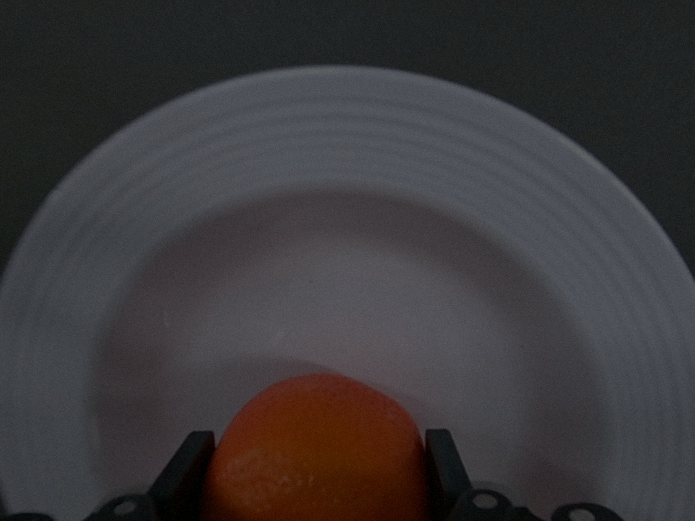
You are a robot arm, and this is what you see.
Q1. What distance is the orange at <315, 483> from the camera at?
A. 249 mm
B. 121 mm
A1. B

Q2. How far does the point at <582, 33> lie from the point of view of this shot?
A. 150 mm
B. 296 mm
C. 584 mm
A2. A

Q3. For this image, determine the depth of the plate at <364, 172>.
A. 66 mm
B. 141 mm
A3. B

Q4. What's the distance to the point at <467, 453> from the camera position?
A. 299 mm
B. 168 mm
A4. B

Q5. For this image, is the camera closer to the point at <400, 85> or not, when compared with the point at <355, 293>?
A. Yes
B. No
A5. A

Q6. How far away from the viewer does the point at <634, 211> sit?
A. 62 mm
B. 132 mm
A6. B

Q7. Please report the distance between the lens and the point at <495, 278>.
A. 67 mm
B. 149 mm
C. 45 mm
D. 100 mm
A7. B

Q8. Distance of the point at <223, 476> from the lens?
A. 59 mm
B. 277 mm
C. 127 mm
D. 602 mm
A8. C

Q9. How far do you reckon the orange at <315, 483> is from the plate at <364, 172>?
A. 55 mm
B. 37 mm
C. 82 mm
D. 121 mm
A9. C

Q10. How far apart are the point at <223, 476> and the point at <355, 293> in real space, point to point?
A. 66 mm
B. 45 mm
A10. A

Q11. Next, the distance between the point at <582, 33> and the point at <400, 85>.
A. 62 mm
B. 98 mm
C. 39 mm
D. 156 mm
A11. A

